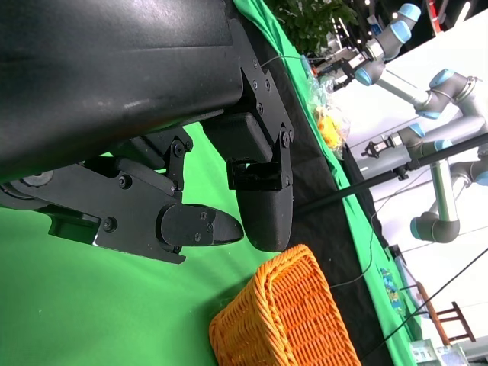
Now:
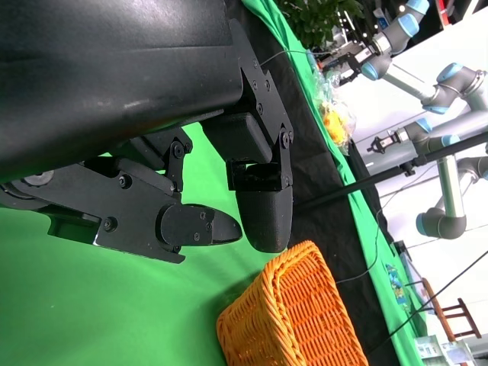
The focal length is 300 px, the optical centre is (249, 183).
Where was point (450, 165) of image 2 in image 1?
[443, 169]
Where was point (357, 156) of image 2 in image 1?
[352, 161]
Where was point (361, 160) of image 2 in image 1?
[355, 164]
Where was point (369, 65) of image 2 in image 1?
[362, 71]
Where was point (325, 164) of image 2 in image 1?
[319, 168]
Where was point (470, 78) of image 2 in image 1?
[461, 84]
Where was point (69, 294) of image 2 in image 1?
[58, 299]
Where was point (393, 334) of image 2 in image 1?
[387, 338]
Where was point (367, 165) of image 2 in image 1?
[362, 169]
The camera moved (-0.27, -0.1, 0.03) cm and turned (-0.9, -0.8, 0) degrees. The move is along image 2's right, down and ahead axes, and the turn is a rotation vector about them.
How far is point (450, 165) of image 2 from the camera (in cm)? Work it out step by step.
Match in image 1: (443, 169)
Lens distortion: small
Corrected for the turn = (443, 169) rotated by (0.9, 0.8, 0) degrees = (449, 164)
Shift in x = 449 - 450 = -1 px, too small to triangulate
Depth by eye ≈ 123.5 cm
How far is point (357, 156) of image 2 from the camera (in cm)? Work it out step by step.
Match in image 1: (352, 161)
Lens distortion: small
Corrected for the turn = (352, 161) rotated by (0.9, 0.8, 0) degrees = (357, 156)
Shift in x = 357 - 357 = 0 px, too small to triangulate
Depth by eye ≈ 126.9 cm
